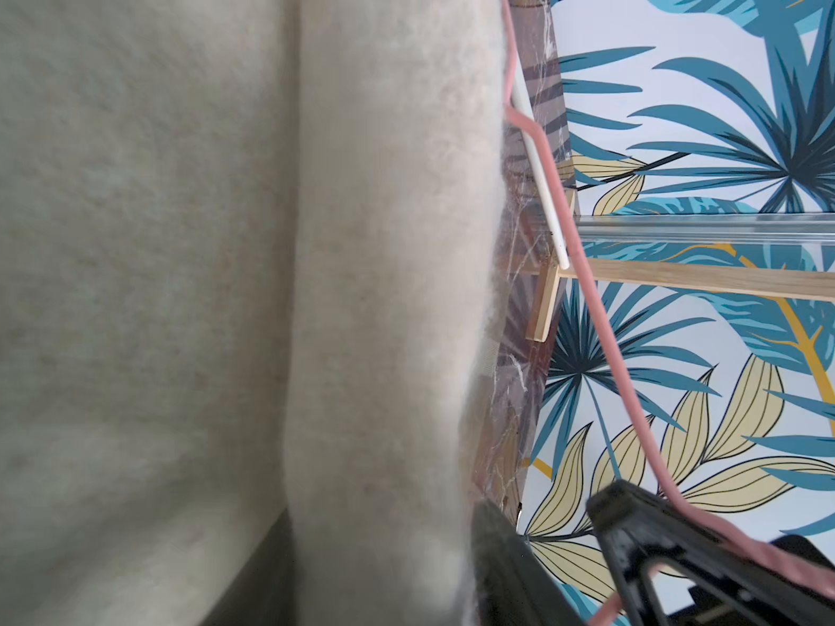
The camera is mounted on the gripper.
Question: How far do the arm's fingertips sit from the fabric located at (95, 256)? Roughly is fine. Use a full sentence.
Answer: The fabric located at (95, 256) sits 4 in from the gripper's fingertips.

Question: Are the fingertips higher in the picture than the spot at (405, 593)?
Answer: Yes.

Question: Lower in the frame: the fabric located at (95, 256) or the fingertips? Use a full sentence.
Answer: In the frame, the fingertips appear lower than the fabric located at (95, 256).

